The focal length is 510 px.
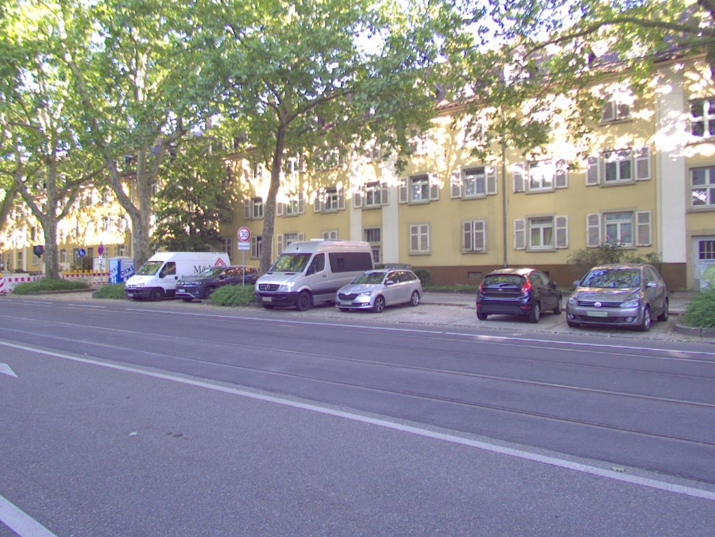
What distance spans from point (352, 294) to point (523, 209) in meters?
13.7

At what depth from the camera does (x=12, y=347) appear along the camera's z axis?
9.45 meters

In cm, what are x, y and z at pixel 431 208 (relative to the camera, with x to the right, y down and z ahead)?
(425, -344, 3016)

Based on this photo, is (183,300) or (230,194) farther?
(230,194)

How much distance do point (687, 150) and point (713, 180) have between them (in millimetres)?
3035

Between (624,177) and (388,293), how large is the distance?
47.2 ft

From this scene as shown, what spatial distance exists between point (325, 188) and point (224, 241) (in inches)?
421

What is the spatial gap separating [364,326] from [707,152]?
1859cm

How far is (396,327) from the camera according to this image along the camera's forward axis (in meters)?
13.3

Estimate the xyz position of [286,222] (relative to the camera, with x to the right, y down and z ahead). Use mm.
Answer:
(-5203, -3289, 36543)

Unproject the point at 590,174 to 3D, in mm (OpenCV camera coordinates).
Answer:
(11177, -4414, 25388)

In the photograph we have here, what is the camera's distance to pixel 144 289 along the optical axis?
76.2 feet

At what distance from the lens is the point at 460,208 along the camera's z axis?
29159 millimetres

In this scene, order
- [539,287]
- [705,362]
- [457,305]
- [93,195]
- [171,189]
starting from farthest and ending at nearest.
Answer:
1. [93,195]
2. [171,189]
3. [457,305]
4. [539,287]
5. [705,362]

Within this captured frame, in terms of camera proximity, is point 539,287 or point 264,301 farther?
point 264,301

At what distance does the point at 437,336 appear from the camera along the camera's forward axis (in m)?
10.7

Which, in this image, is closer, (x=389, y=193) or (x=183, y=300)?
(x=183, y=300)

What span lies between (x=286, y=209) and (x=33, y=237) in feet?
136

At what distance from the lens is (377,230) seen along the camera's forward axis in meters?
32.3

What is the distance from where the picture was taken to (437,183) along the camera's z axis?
29.8 m

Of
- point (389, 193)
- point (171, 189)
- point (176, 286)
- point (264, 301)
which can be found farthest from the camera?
point (171, 189)

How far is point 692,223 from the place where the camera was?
23149mm

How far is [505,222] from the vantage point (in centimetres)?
2764
